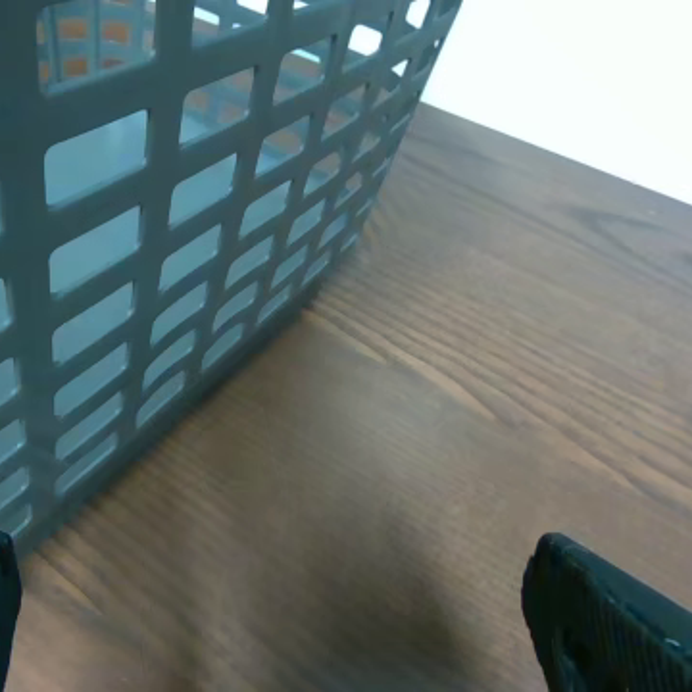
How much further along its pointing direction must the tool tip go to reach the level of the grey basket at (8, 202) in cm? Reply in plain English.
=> 3.6 cm from the fingertips.
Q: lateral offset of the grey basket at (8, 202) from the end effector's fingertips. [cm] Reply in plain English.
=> It's 4.4 cm left.
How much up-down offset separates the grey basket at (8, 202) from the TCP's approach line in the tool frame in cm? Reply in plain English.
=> About 4.7 cm up.
